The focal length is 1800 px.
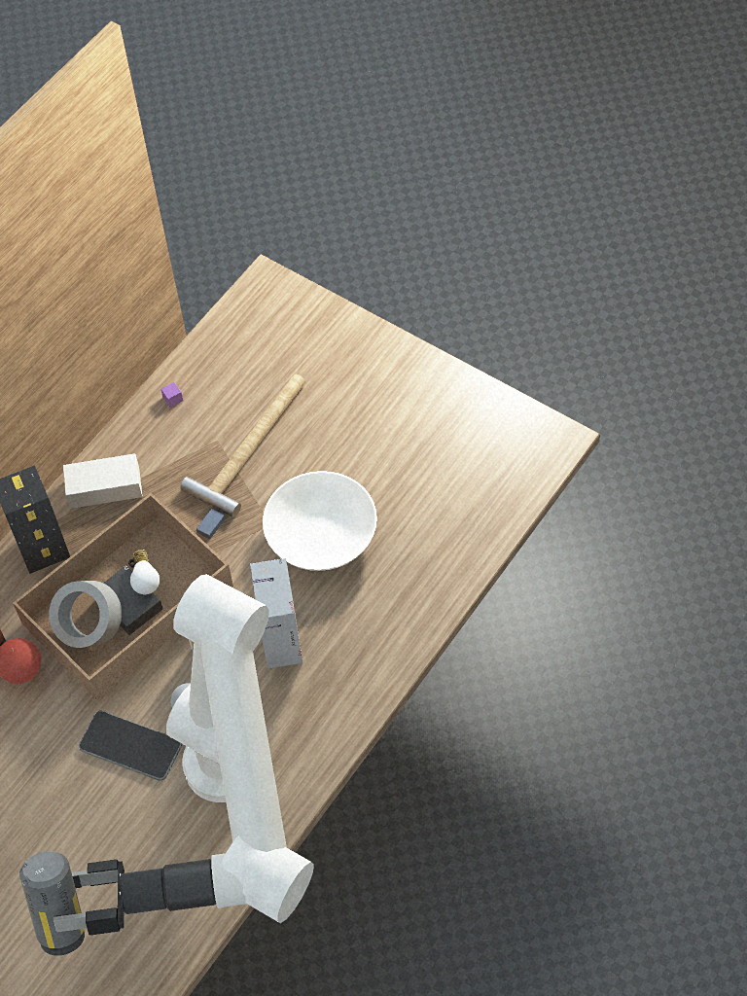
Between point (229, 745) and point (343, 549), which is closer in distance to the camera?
point (229, 745)

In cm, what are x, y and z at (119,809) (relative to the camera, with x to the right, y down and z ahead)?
(-40.3, 49.4, 285.0)

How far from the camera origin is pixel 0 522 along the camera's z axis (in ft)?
11.906

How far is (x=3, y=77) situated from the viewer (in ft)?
14.976

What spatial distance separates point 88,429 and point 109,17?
4.703 ft

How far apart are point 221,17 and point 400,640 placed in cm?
226.5

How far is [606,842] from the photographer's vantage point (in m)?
3.441

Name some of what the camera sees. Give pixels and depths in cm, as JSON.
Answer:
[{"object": "box", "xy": [102, 480], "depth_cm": 312.1}, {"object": "bulb", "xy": [143, 574], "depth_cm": 297.7}]

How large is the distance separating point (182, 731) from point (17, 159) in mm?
1054

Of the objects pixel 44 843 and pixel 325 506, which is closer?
pixel 44 843

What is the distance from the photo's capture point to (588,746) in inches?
139.60

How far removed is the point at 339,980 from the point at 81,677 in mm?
829

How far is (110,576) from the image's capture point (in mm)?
3069

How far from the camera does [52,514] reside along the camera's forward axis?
2.967 metres

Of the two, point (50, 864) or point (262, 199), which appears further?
point (262, 199)

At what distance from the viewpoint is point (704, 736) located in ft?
11.636

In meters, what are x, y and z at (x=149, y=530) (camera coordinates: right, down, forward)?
(-0.388, 0.056, 3.114)

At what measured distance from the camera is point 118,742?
2.902 metres
